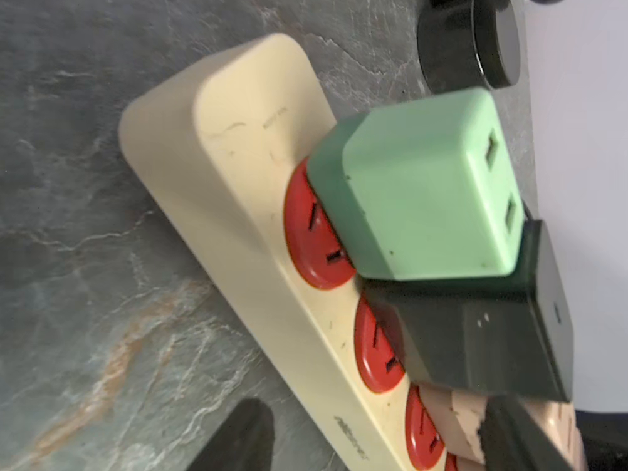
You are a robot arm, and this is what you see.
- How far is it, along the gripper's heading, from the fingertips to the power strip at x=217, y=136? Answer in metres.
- 0.025 metres
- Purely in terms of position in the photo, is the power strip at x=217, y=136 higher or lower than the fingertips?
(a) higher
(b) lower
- (a)
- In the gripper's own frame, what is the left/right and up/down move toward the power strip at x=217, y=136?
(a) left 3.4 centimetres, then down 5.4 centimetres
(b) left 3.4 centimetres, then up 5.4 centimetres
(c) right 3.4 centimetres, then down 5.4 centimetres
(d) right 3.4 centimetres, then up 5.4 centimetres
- (b)
